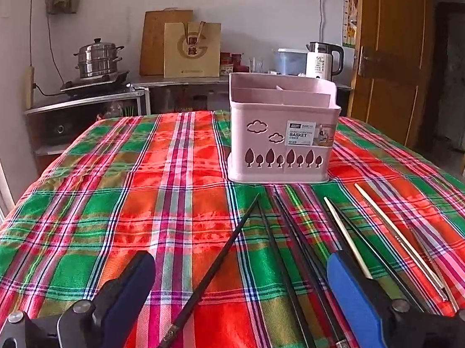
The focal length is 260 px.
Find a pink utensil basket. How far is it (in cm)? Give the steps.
Location: (283, 134)
Edges: (230, 128), (336, 129)
Size in the image = sqrt((336 - 230)^2 + (129 - 128)^2) = 106 px
Actual size ≈ 14.0 cm
Depth = focal length * actual size / size in the image = 260 * 14.0 / 106 = 34.3 cm
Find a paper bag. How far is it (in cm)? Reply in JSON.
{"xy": [192, 50], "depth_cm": 123.6}
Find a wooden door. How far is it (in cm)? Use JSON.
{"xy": [387, 34], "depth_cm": 119.1}
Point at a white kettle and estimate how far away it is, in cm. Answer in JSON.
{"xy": [322, 59], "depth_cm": 119.9}
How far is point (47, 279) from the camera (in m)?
0.175
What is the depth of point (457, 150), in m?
2.801
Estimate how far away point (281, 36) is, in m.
1.507
